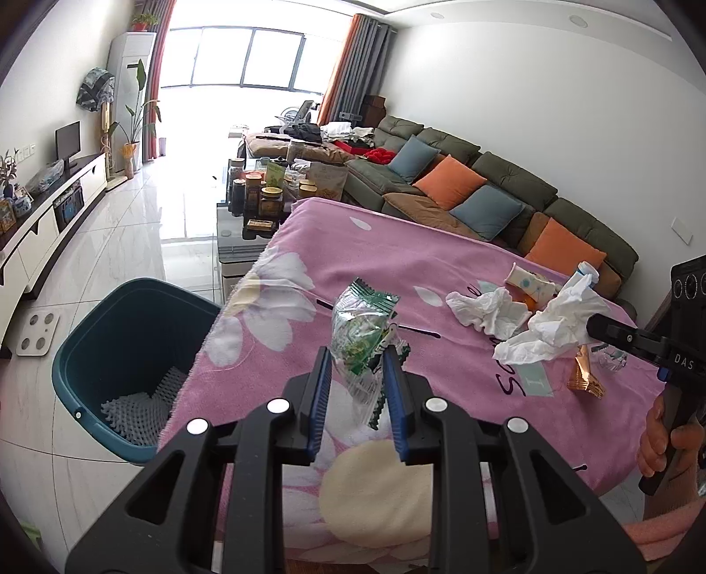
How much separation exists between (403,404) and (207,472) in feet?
0.207

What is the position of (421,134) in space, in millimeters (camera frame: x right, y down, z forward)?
(561, -1338, 2110)

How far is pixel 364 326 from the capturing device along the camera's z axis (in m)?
0.128

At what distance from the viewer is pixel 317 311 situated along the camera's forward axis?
0.708 ft

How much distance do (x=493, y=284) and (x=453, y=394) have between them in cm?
22.2

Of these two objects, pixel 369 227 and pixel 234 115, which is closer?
pixel 369 227

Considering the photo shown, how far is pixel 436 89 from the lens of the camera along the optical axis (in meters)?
2.127

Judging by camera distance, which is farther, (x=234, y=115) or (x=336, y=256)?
(x=234, y=115)

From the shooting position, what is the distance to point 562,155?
125.8 centimetres

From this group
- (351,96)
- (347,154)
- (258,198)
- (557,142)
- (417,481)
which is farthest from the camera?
(351,96)

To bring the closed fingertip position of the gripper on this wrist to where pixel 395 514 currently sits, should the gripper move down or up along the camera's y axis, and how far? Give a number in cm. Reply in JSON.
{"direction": "down", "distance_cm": 9.0}

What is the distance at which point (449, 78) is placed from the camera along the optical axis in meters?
1.948

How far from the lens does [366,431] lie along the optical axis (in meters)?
0.145

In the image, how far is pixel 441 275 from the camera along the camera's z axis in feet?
1.054

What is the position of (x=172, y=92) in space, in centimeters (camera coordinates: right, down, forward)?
(-280.2, -288.6, 257.4)

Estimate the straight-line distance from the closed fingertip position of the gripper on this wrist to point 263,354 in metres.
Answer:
0.076

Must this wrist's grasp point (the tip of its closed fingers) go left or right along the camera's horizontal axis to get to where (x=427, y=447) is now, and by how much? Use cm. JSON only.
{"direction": "right", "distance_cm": 2.0}

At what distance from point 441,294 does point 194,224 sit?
1.763 metres

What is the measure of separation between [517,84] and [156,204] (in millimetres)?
2971

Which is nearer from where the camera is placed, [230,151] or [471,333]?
[471,333]

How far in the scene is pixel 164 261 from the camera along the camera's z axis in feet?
3.943

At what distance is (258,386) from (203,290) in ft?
3.913

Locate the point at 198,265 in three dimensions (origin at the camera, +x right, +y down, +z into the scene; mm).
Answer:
(-849, -103, 1265)

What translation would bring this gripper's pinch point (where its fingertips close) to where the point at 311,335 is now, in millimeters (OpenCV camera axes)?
(-34, 2, 65)

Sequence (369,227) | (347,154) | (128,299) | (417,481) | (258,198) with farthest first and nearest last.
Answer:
(347,154), (258,198), (369,227), (128,299), (417,481)

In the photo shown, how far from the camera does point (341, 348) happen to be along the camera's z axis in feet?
0.408

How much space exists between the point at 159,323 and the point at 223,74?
4.565m
